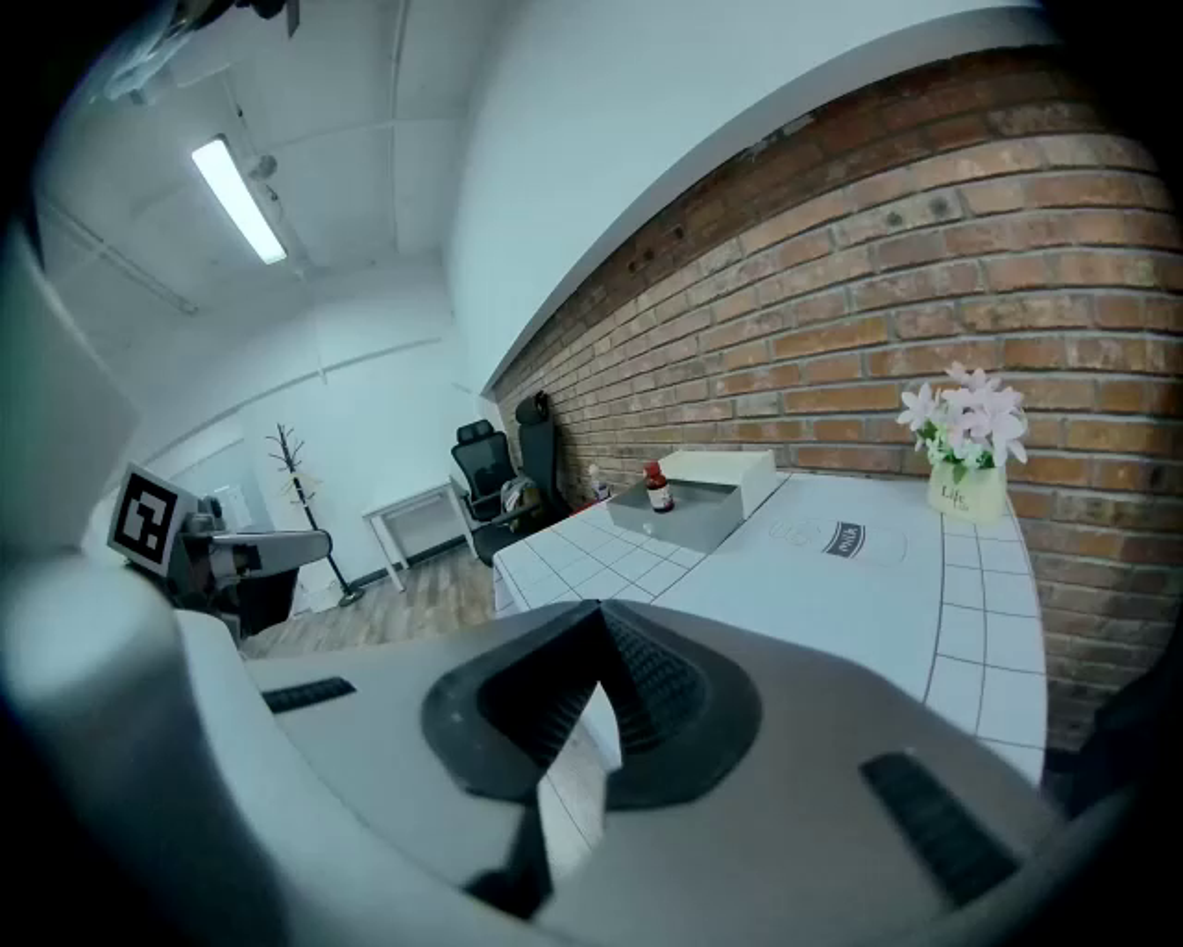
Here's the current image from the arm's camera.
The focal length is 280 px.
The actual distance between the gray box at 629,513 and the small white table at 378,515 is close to 2708 mm.
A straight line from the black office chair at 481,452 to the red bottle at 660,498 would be 2345 mm long.
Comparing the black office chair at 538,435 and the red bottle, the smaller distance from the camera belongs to the red bottle.
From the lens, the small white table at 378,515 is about 2195 mm away.
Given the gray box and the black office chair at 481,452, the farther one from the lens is the black office chair.
